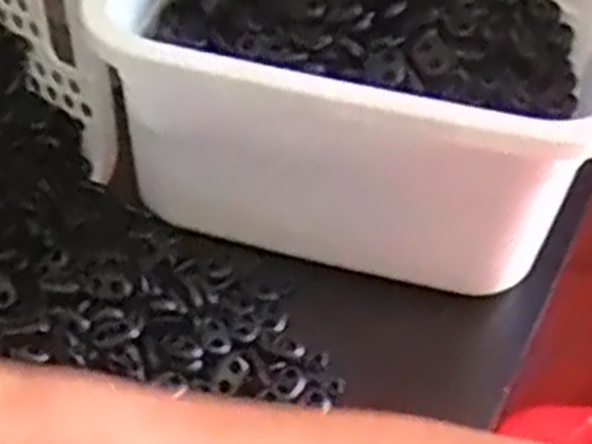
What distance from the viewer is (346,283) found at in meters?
0.496

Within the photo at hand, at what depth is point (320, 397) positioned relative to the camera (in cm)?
43.3

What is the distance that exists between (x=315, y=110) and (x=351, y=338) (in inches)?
5.60

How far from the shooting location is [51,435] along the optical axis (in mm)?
266

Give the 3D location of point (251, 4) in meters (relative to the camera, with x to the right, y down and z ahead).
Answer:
(-0.023, -0.110, 0.502)

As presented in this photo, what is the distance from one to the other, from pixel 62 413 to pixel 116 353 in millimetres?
152

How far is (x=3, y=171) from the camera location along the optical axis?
496mm

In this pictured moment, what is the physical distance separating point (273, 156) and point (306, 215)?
1.55 inches

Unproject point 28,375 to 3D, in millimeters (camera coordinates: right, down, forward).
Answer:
(-82, 47, 283)

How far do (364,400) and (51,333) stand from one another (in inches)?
6.93

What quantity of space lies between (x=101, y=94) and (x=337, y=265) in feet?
0.502

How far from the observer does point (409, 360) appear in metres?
0.506

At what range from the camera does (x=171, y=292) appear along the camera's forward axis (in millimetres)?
460

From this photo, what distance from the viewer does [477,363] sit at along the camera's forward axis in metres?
0.513

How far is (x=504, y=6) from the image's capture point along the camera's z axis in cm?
52.8

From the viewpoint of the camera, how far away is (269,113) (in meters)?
0.427

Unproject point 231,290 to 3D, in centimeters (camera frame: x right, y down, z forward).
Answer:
(-3.2, 3.5, 47.3)

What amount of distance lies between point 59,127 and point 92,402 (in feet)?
0.870
